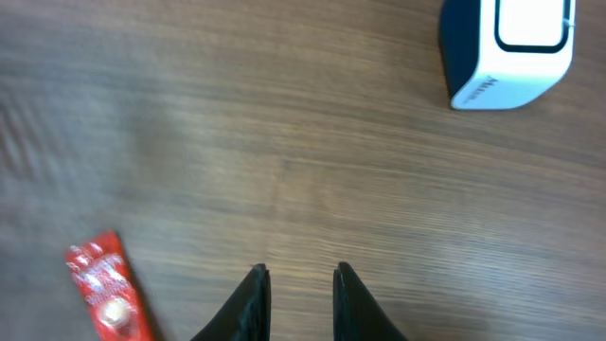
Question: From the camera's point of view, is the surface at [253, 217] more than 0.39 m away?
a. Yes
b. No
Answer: b

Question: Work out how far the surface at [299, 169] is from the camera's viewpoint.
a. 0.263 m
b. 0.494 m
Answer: a

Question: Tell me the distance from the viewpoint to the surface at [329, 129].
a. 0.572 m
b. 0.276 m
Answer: b

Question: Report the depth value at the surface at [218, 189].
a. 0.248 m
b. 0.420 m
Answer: a

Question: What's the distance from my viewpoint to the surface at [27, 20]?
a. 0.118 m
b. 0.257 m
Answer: b

